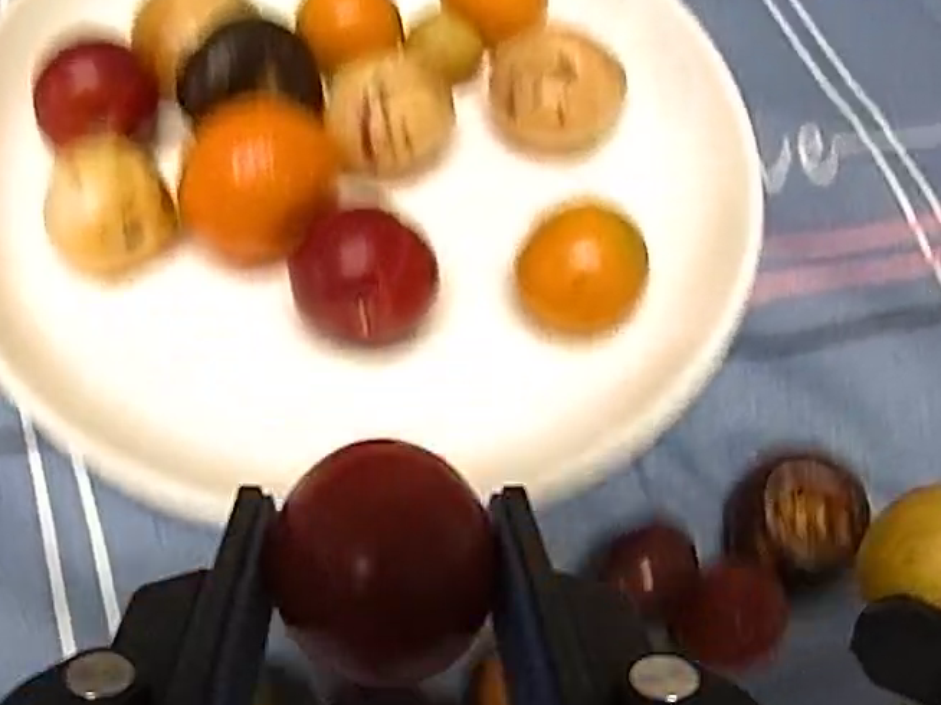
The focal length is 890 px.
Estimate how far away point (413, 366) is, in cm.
24.7
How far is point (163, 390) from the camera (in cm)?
23.7
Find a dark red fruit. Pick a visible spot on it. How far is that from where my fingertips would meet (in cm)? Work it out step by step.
Where the fingertips would meet: pixel (374, 514), depth ≈ 13.1 cm
Dark red fruit: pixel (380, 556), depth ≈ 10.2 cm
Forward = object depth - fingertip depth = 10.2 - 13.1 = -2.9 cm
Right of the fingertips ≈ 0.1 cm
Down from the fingertips ≈ -0.2 cm
Total distance = sqrt(forward^2 + right^2 + down^2) = sqrt((-2.9)^2 + 0.1^2 + (-0.2)^2) = 2.9 cm
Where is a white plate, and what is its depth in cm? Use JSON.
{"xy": [189, 380], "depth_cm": 24.0}
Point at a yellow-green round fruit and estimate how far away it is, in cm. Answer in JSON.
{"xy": [940, 543], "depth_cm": 10.9}
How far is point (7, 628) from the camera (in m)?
0.207
